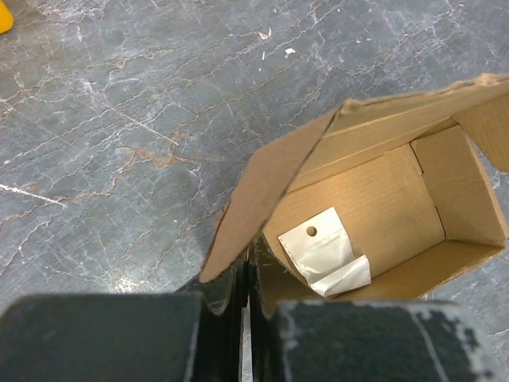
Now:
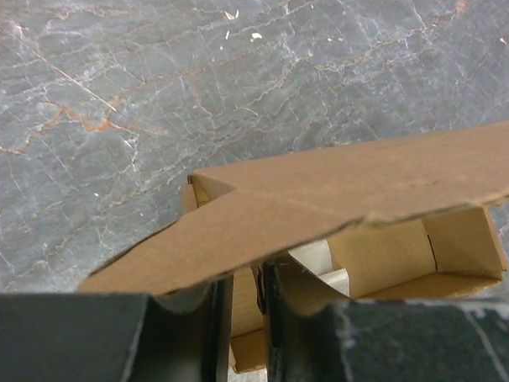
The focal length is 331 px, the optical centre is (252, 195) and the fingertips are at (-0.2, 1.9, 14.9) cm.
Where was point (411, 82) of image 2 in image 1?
[440, 70]
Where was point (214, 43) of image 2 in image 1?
[253, 66]
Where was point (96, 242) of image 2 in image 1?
[181, 261]
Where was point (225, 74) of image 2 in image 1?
[266, 94]
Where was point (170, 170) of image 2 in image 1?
[232, 191]
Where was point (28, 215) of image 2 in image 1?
[126, 245]
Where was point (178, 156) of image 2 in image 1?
[236, 177]
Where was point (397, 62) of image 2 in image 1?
[426, 53]
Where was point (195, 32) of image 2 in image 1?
[234, 58]
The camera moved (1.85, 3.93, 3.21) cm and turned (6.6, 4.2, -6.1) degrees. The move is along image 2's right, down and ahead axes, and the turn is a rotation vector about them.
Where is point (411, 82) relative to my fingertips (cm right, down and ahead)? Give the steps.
Same point in image 1: (440, 70)
Lens distortion: small
Corrected for the turn = (440, 70) rotated by (-6.6, -4.2, 6.1) degrees = (413, 133)
Parallax in y = 133 - 82 = 51 px
Pixels from centre = 133 - 195 = -62 px
Depth = (focal length * move down - pixels from centre * move ahead) / parallax = (331 * 3.93 - (-62) * 3.21) / 51 = (1300.83 - (-199.02)) / 51 = 1499.85 / 51 = 29.4 cm
Right of the camera ~ 14.3 cm
Down from the camera ~ -10.2 cm
From the fingertips = (right, down, depth) - fingertips = (14.3, -10.2, 29.4) - (-0.2, 1.9, 14.9) = (14.5, -12.1, 14.5) cm
Between the fingers? no
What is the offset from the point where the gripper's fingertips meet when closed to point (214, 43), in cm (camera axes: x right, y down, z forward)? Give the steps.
Same point in image 1: (253, 66)
Lens distortion: small
Corrected for the turn = (253, 66) rotated by (-6.6, -4.2, 6.1) degrees = (240, 108)
Parallax in y = 108 - 43 = 65 px
Pixels from centre = 108 - 195 = -87 px
Depth = (focal length * move down - pixels from centre * move ahead) / parallax = (331 * 3.93 - (-87) * 3.21) / 65 = (1300.83 - (-279.27)) / 65 = 1580.1 / 65 = 24.3 cm
Right of the camera = (x - centre x) * depth / focal length = (214 - 252) * 24.3 / 331 = -2.8 cm
Down from the camera = (y - centre y) * depth / focal length = (43 - 195) * 24.3 / 331 = -11.2 cm
From the fingertips = (right, down, depth) - fingertips = (-2.8, -11.2, 24.3) - (-0.2, 1.9, 14.9) = (-2.6, -13.1, 9.4) cm
Between the fingers? no
